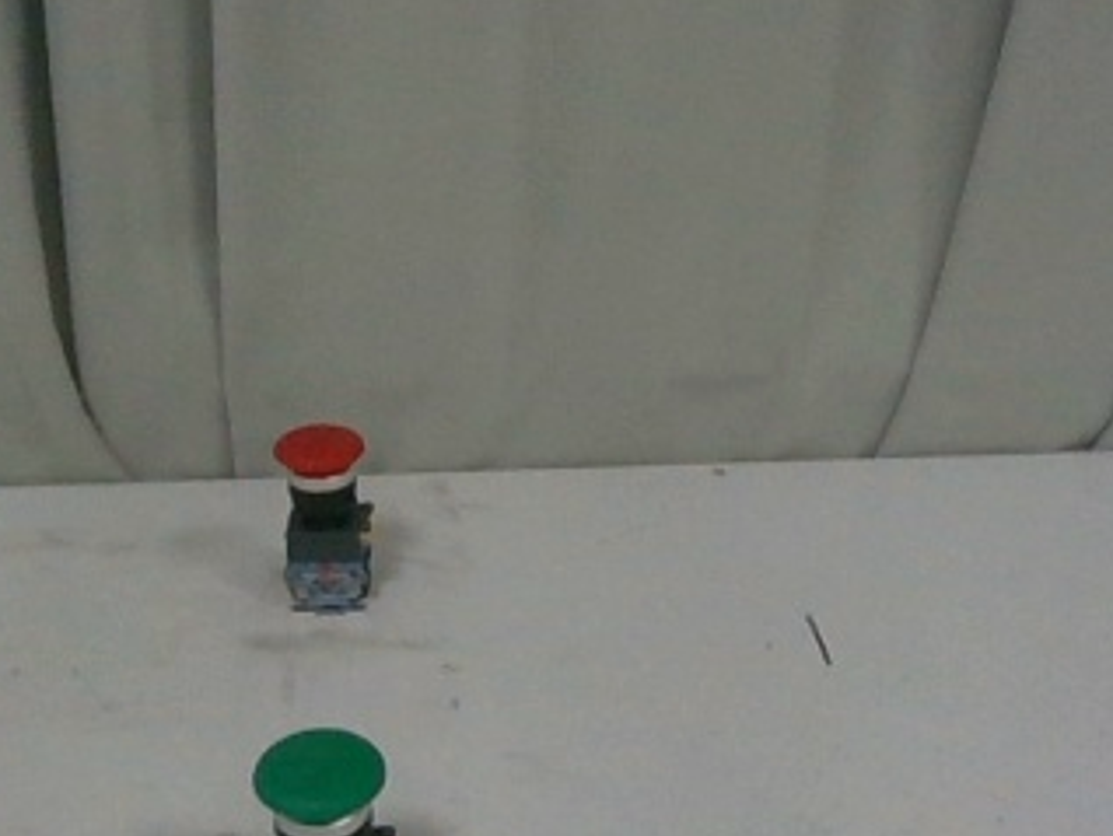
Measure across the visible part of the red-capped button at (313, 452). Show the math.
Real span: about 3.6 cm
Edges: (274, 452), (362, 452)
Span in pixels = 362 - 274 = 88 px
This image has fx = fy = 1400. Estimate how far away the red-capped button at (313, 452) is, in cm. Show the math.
Depth = focal length * real span / span in pixels = 1400 * 3.6 / 88 = 57.3 cm
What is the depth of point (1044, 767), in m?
0.513
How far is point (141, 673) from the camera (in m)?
0.575
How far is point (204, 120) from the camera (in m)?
0.605
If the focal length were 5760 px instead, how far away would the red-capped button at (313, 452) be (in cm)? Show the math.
Depth = focal length * real span / span in pixels = 5760 * 3.6 / 88 = 235.6 cm
